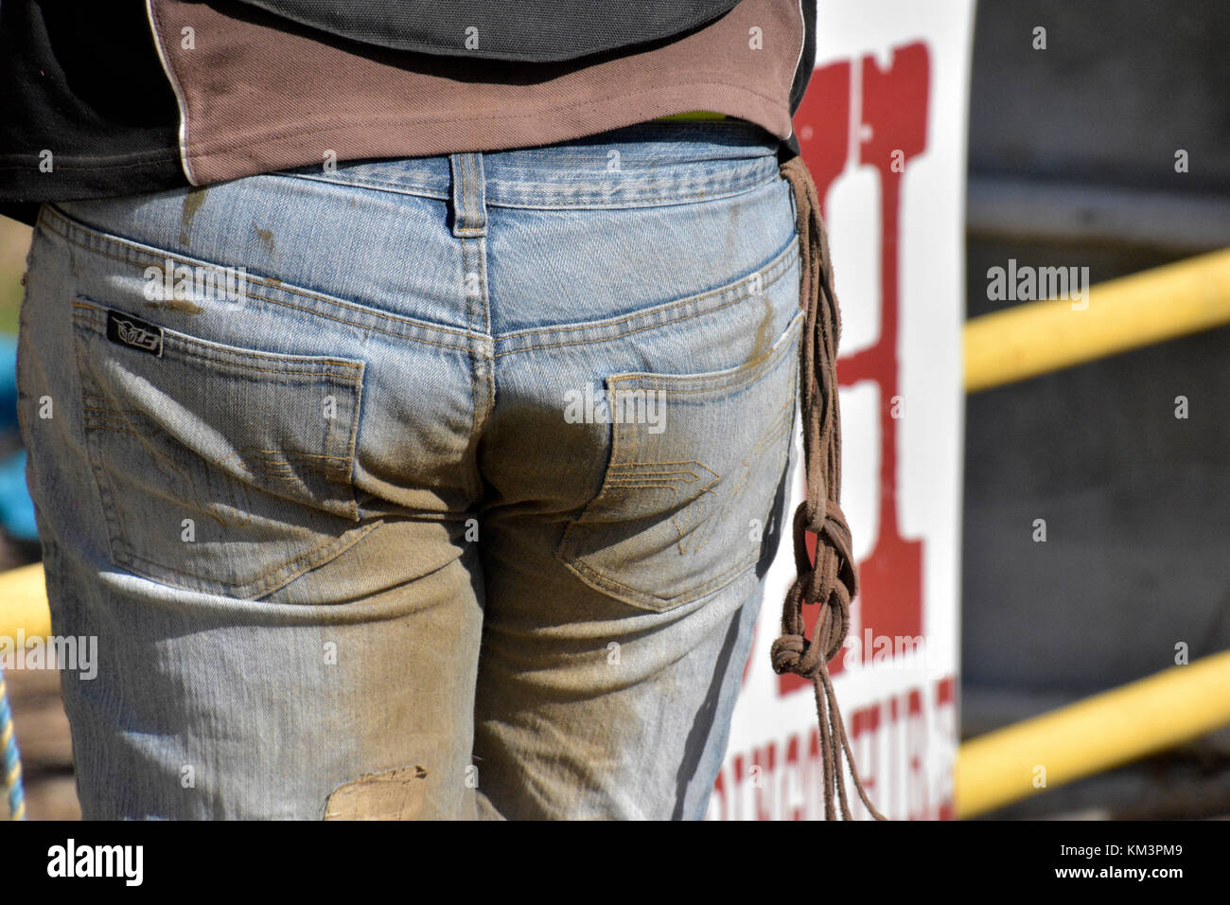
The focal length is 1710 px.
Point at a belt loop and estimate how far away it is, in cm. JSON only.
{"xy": [468, 195], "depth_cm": 85.6}
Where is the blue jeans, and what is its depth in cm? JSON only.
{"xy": [418, 473], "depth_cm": 89.5}
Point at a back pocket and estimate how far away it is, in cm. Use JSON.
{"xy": [687, 479], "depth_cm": 94.0}
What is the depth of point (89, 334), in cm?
87.4
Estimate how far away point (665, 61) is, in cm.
89.4
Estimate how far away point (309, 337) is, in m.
0.850
